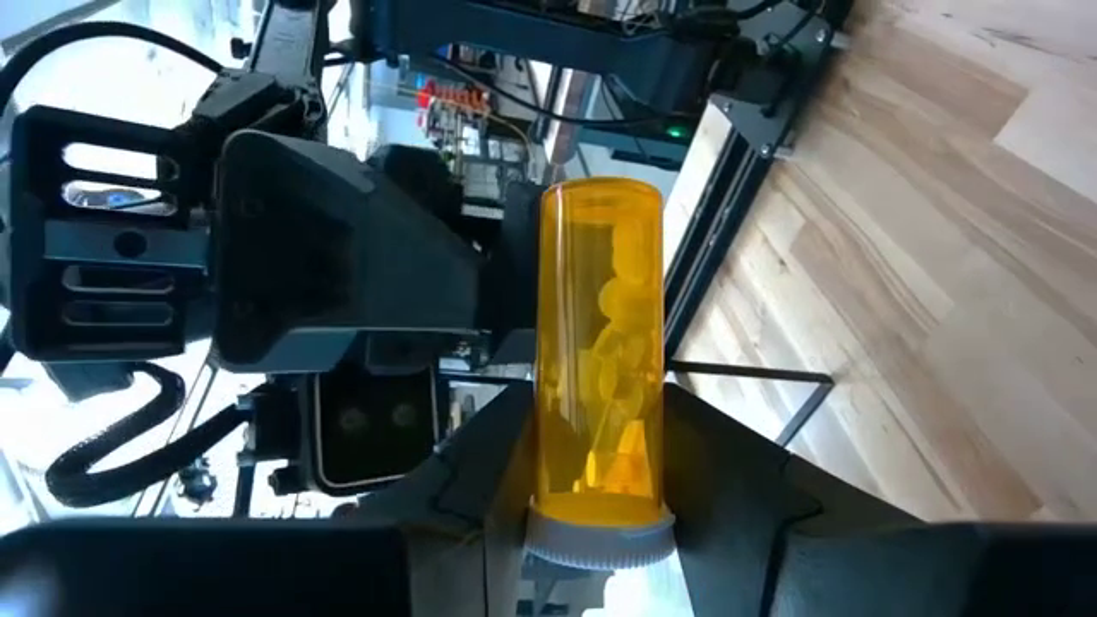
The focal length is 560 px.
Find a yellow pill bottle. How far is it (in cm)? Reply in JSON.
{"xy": [600, 516], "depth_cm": 8.6}
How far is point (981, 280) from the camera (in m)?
0.346
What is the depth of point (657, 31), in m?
0.490
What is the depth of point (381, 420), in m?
0.183
